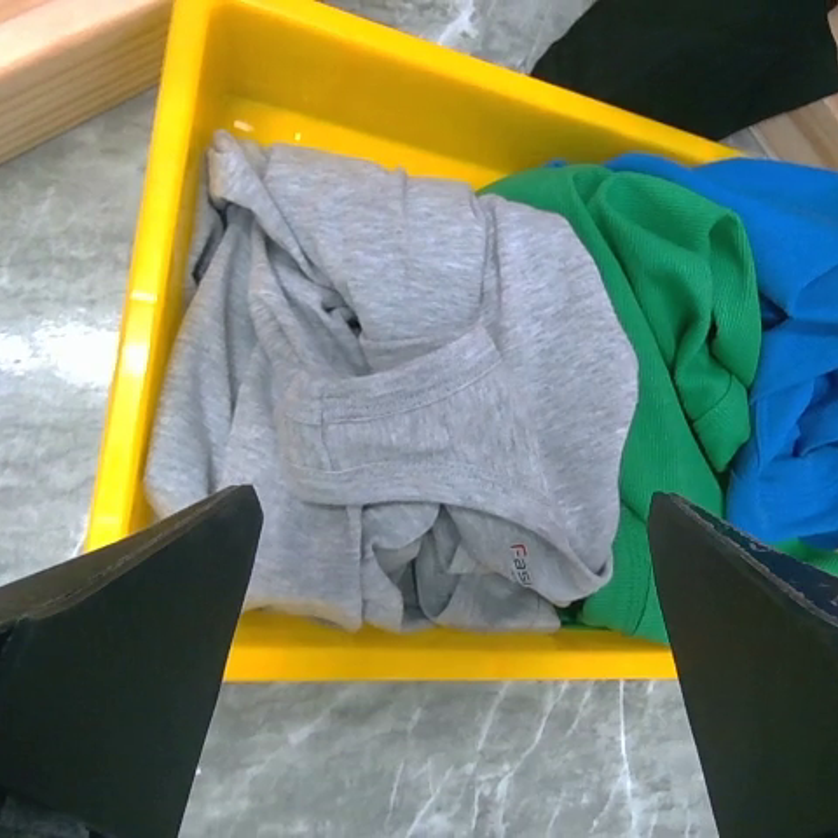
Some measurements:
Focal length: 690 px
| tool tip to the blue garment at [828, 274] along axis | 6 inches |
| side offset the green garment at [669, 252] | 3 inches right |
| the black garment at [709, 68] depth estimate | 11 inches |
| hand lateral shift for the blue garment at [828, 274] | 6 inches right |
| fingertip plane to the green garment at [669, 252] | 6 inches |
